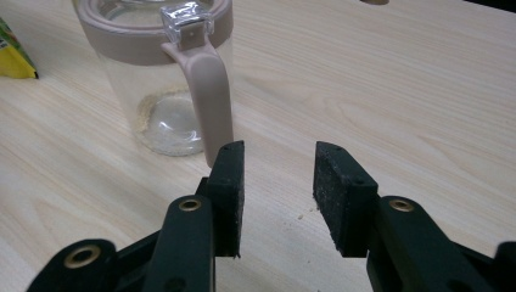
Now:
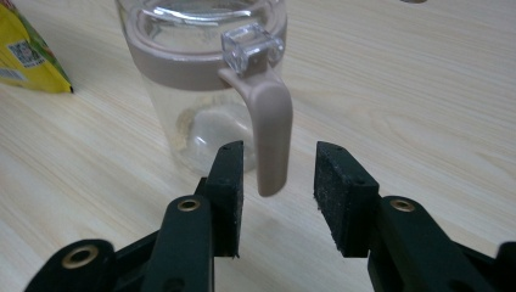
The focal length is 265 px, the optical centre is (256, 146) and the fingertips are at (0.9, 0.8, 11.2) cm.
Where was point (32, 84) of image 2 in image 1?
out of view
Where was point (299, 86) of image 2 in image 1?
[261, 76]
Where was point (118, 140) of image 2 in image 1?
[81, 122]
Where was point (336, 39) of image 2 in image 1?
[300, 35]
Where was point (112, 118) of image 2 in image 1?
[76, 102]
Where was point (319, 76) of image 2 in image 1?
[281, 67]
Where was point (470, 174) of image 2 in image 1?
[410, 154]
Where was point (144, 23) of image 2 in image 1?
[97, 3]
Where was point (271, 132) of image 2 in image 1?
[209, 99]
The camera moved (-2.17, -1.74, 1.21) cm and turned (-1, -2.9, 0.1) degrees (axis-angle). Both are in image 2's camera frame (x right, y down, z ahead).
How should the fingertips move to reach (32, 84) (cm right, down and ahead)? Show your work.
In image 1: out of view, so can't triangulate
Depth ≈ 21.9 cm
Right of the camera ≈ -18.8 cm
Down from the camera ≈ -5.2 cm
From the fingertips = (right, down, depth) - fingertips = (-18.8, -5.2, 21.9) - (0.9, 0.8, 11.2) = (-19.7, -6.0, 10.7) cm
Between the fingers? no
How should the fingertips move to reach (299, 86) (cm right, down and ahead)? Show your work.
In image 1: (261, 76)
Lens distortion: small
Without the rotation = (261, 76) rotated by (1, 2.9, -0.1) degrees = (274, 71)
Disparity in x = 274 - 299 = -25 px
Pixels from centre = 274 - 256 = 18 px
Depth = (focal length × move right - pixels from centre × move ahead) / disparity = (265 × (-2.17) - 18 × 1.21) / (-25) = (-575.05 - 21.78) / (-25) = -596.83 / (-25) = 23.9 cm
Right of the camera = (x - centre x) × depth / focal length = (299 - 256) × 23.9 / 265 = 3.9 cm
Down from the camera = (y - centre y) × depth / focal length = (86 - 146) × 23.9 / 265 = -5.4 cm
From the fingertips = (right, down, depth) - fingertips = (3.9, -5.4, 23.9) - (0.9, 0.8, 11.2) = (3.0, -6.2, 12.7) cm
Between the fingers? no
